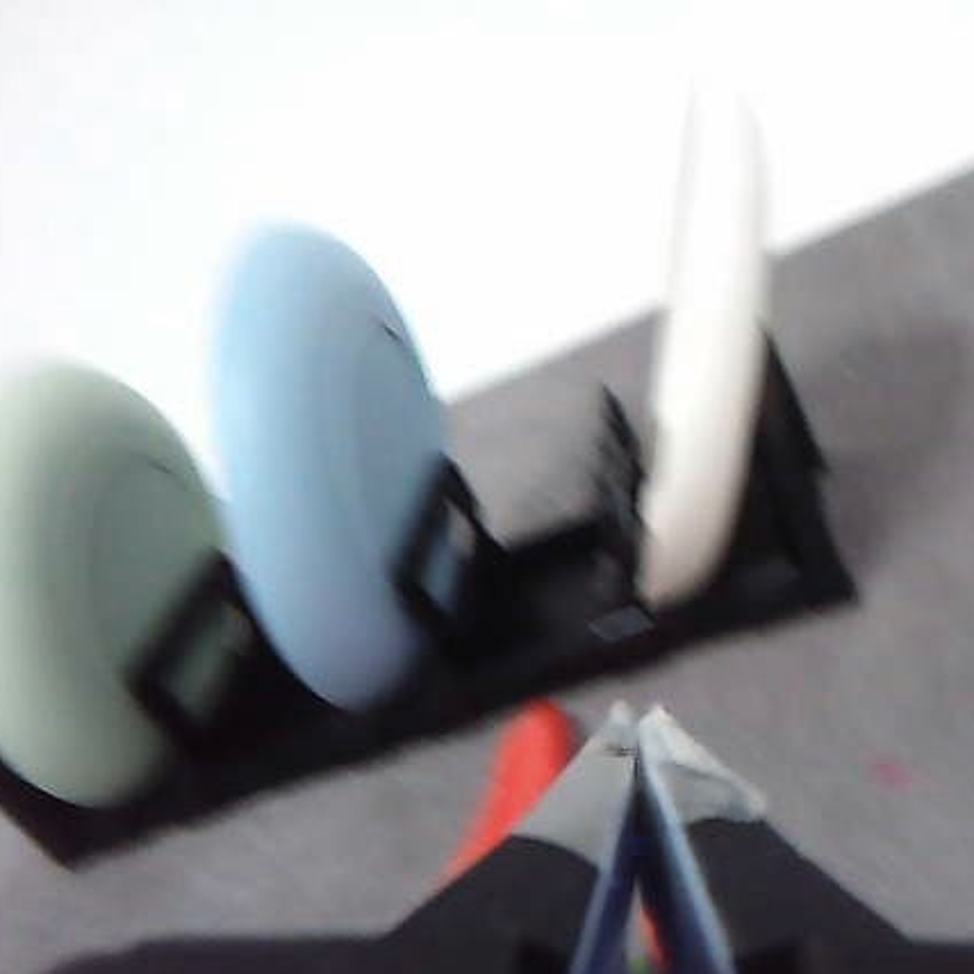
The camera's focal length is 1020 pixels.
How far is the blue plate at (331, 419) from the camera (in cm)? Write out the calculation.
Actual size ≈ 17.8 cm
Opposite edges: (328, 237), (328, 699)
Apparent size = 699 - 237 = 462 px
Distance from the camera = focal length * actual size / apparent size = 1020 * 17.8 / 462 = 39.3 cm
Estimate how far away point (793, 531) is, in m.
0.381
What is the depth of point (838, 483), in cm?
46.6
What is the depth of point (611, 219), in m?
0.717
